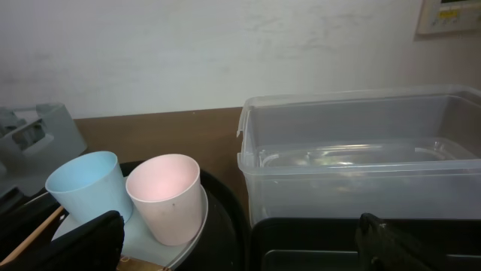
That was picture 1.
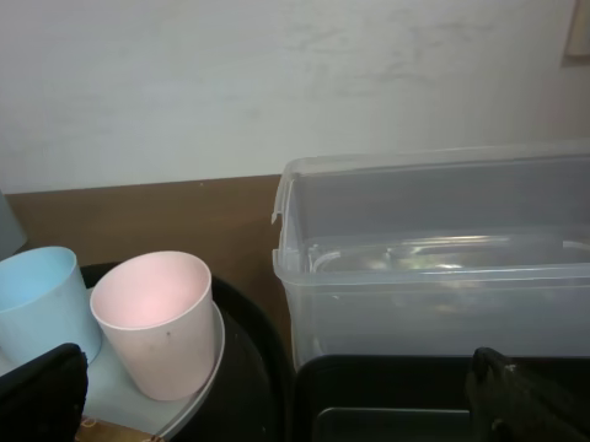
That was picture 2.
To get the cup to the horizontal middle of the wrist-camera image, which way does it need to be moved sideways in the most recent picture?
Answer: right
